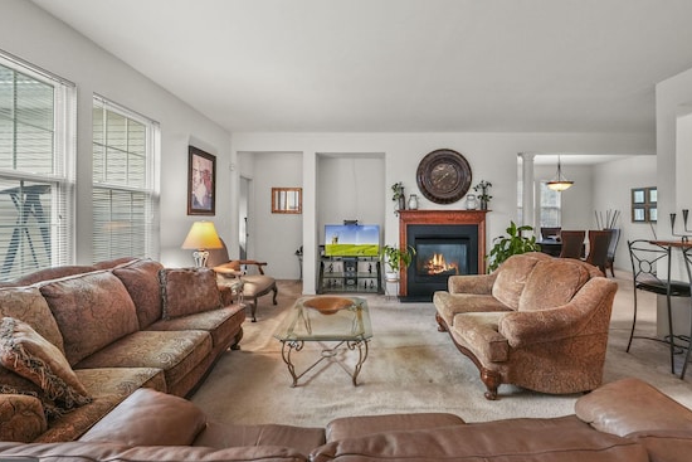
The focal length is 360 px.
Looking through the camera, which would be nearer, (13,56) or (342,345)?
(13,56)

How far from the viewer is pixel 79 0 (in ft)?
7.20

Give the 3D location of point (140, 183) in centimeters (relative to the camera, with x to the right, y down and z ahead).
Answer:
(-203, -48, 356)

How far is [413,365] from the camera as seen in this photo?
3.00 metres

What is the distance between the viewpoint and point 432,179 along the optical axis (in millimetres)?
5553

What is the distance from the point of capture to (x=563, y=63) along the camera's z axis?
298 cm

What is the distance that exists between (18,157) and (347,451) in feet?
9.17

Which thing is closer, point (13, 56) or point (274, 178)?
point (13, 56)

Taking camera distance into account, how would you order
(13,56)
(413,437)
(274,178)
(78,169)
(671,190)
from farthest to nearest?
1. (274,178)
2. (671,190)
3. (78,169)
4. (13,56)
5. (413,437)

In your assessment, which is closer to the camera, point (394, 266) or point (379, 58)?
point (379, 58)

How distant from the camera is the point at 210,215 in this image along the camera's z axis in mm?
4920

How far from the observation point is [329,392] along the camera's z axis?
2.57 meters

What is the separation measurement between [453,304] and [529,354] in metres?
1.00

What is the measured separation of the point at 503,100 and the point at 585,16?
5.62 ft

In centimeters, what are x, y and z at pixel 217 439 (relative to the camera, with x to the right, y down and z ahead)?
(-42, 69, 121)

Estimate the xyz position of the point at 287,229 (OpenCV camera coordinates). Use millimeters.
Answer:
(-1102, -37, 6808)

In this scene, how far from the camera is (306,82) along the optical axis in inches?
137

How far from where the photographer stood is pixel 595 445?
64 centimetres

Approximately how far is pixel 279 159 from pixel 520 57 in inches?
186

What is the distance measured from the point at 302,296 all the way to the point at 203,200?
2021 millimetres

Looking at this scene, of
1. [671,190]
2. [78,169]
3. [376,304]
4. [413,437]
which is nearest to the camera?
[413,437]

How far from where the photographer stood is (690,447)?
25.6 inches

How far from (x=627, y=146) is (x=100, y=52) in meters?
6.99
